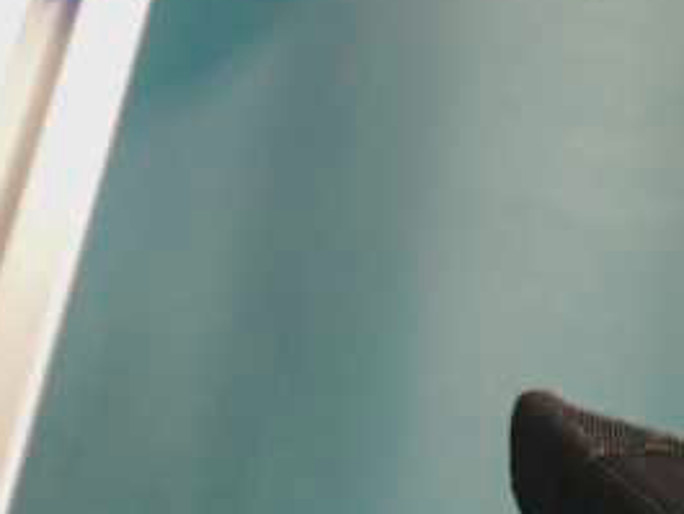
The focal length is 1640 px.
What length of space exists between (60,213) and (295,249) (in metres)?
0.044

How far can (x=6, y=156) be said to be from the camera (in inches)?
10.69

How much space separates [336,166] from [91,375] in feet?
0.225

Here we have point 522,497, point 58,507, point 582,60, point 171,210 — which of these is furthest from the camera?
point 582,60

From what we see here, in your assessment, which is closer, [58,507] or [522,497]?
[522,497]

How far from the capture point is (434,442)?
0.269 metres

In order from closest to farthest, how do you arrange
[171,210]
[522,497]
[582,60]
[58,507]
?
[522,497]
[58,507]
[171,210]
[582,60]

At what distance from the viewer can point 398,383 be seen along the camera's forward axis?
27.5cm

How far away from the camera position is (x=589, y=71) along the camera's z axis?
340 mm

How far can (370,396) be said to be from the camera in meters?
0.271

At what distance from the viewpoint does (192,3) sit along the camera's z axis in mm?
319

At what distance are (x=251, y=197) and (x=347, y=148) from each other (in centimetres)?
2.4

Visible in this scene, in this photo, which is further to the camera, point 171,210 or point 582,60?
point 582,60

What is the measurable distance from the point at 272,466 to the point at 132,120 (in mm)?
74

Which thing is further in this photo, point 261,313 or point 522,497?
point 261,313

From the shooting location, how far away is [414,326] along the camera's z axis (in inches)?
11.17

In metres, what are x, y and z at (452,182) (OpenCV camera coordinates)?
(0.021, -0.014, 0.309)

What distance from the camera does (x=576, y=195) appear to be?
316 millimetres

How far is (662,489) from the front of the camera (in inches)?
4.96

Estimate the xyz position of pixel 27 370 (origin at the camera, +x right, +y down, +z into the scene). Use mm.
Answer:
(-47, 17, 243)

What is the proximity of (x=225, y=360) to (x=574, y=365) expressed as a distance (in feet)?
0.208

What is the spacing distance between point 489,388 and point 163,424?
5.8 centimetres

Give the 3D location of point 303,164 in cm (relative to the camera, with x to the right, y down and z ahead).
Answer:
(-0.7, -1.7, 30.0)
